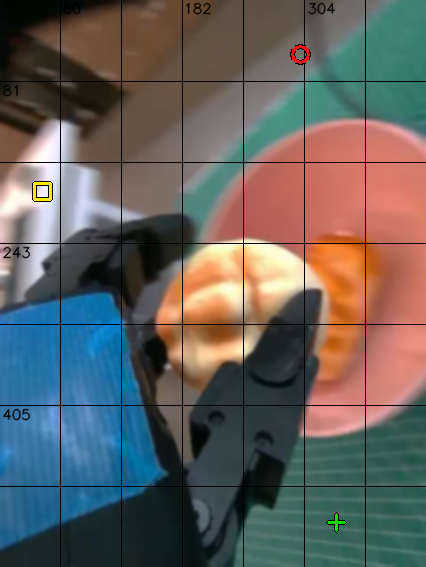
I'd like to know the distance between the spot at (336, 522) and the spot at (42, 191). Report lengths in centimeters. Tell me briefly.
A string stretched from the spot at (336, 522) to the spot at (42, 191) would measure 104.0 cm.

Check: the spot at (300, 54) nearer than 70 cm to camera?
no

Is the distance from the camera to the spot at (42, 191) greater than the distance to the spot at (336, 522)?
yes

